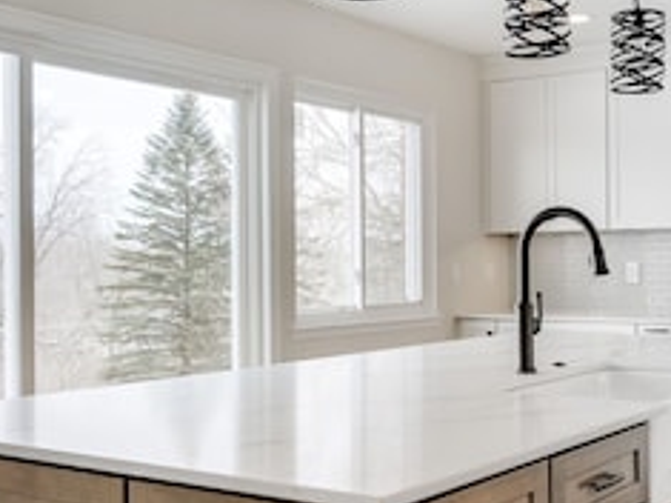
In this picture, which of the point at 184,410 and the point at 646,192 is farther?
the point at 646,192

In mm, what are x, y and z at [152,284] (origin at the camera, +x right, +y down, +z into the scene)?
(-723, 135, 4247)

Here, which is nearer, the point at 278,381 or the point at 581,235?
the point at 278,381

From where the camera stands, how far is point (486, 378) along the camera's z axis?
2.52m

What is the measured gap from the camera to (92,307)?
4017 millimetres

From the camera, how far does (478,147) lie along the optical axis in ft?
20.5

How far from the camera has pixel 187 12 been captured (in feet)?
14.4

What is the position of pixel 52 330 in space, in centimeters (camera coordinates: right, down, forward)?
(-101, 29, 387)

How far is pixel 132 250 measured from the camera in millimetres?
4177

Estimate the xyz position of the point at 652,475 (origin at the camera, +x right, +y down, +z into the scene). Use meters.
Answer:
(0.65, 0.46, 2.07)

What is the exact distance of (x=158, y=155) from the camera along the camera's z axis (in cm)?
432

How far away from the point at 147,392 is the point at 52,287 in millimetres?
1569

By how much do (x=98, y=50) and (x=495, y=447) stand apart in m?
2.86

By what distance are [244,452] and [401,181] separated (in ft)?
13.7

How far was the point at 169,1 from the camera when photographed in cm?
430

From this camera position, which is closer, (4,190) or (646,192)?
(4,190)

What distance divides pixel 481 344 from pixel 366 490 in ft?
7.09

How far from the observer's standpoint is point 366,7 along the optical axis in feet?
16.8

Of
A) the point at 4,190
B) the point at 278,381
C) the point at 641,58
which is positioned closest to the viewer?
the point at 278,381

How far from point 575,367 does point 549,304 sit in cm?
362

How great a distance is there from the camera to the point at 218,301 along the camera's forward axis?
456 cm

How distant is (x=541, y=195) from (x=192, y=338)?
2.47 meters

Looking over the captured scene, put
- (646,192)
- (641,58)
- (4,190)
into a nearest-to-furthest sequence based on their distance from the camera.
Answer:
1. (641,58)
2. (4,190)
3. (646,192)
